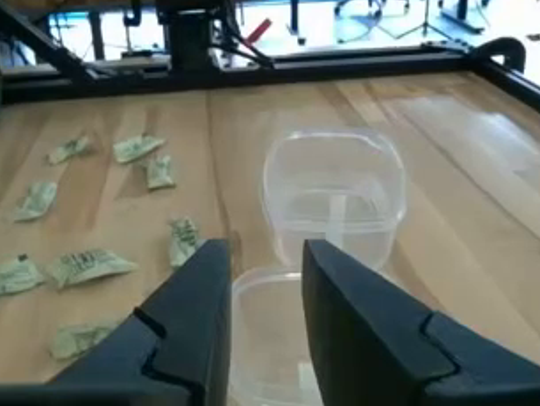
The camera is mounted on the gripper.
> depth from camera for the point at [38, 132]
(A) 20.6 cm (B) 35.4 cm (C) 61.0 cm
(C) 61.0 cm
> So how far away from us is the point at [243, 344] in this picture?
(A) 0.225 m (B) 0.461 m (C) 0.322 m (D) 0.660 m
(C) 0.322 m
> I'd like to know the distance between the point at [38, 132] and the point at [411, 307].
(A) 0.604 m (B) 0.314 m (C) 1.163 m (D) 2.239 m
(A) 0.604 m
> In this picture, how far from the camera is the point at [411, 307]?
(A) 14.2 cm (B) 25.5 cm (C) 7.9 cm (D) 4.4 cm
(C) 7.9 cm
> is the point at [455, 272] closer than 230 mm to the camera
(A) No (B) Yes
(A) No
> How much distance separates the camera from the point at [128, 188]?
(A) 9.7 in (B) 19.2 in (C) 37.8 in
(B) 19.2 in
